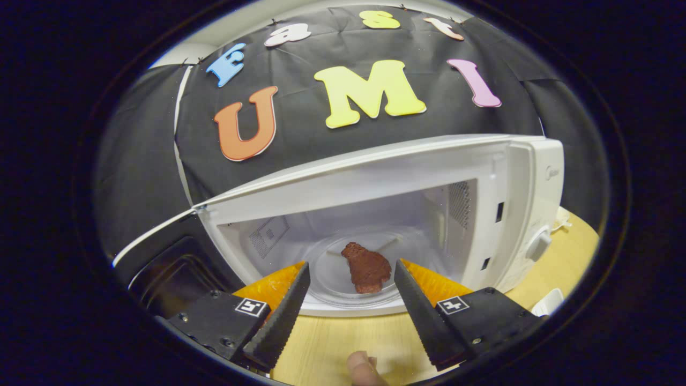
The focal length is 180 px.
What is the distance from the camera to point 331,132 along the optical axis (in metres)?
0.542

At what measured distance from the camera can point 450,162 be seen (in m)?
0.119

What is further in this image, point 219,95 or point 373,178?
point 219,95

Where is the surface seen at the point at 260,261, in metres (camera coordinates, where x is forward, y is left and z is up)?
(0.255, 0.145, -0.128)

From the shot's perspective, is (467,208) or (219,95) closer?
(467,208)

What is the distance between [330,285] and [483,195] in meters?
0.275

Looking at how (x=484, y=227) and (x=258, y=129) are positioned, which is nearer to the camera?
(x=484, y=227)

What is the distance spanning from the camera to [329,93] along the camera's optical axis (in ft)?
1.646

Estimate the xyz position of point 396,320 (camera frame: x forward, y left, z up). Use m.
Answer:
(0.191, -0.081, -0.218)

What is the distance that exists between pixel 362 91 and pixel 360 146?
23.3cm

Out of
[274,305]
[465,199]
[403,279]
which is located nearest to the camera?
[274,305]

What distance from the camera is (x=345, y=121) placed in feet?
1.737

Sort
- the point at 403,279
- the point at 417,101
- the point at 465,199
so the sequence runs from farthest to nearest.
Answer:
1. the point at 417,101
2. the point at 465,199
3. the point at 403,279

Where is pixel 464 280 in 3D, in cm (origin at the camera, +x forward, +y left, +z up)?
(16.1, -16.2, -12.7)

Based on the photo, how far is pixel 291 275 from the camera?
123mm

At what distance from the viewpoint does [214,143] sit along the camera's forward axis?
560 mm

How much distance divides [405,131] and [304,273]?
1.869ft

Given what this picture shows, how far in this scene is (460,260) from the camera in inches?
6.68

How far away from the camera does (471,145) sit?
0.359ft

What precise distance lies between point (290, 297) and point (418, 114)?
65.1 centimetres

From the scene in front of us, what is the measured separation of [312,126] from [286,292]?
1.863 ft

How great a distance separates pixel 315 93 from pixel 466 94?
0.607 meters

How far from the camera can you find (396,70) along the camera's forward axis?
1.495ft
